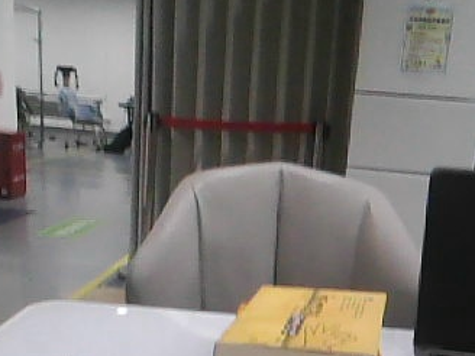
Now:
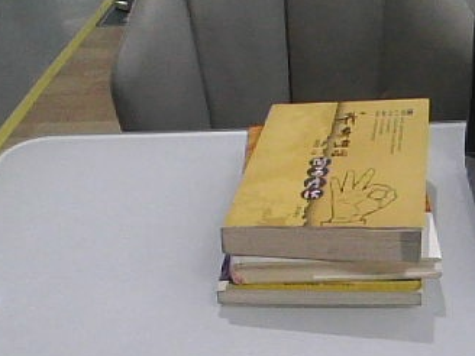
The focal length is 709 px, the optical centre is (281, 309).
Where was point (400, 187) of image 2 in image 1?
[359, 335]
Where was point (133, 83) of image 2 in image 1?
[146, 279]
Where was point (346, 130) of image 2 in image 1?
[320, 304]
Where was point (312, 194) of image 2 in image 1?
[289, 333]
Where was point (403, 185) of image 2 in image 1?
[362, 334]
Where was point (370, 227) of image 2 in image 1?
[334, 353]
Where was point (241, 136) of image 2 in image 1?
[230, 318]
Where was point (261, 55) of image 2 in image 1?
[251, 278]
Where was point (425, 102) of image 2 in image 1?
[382, 294]
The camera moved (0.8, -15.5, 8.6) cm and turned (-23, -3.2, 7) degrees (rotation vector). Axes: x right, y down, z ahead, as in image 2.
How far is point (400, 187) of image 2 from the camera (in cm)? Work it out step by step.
Same point in image 1: (359, 335)
Lens distortion: small
With the camera's turn undone = (359, 335) rotated by (23, 3.2, -7) degrees = (391, 24)
Disparity in y = 24 - 187 = -163 px
Pixels from centre = 24 - 309 = -285 px
Depth = (focal length * move down - pixels from centre * move ahead) / disparity = (709 * (-15.5) - (-285) * 8.6) / (-163) = (-10989.5 - (-2451)) / (-163) = -8538.5 / (-163) = 52.4 cm
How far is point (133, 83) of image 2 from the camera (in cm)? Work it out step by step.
Same point in image 1: (146, 279)
Lens distortion: small
With the camera's turn undone = (146, 279) rotated by (23, 3.2, -7) degrees = (154, -9)
Disparity in y = -9 - 83 = -92 px
Pixels from centre = -9 - 309 = -318 px
Depth = (focal length * move down - pixels from centre * move ahead) / disparity = (709 * (-15.5) - (-318) * 8.6) / (-92) = (-10989.5 - (-2734.8)) / (-92) = -8254.7 / (-92) = 89.7 cm
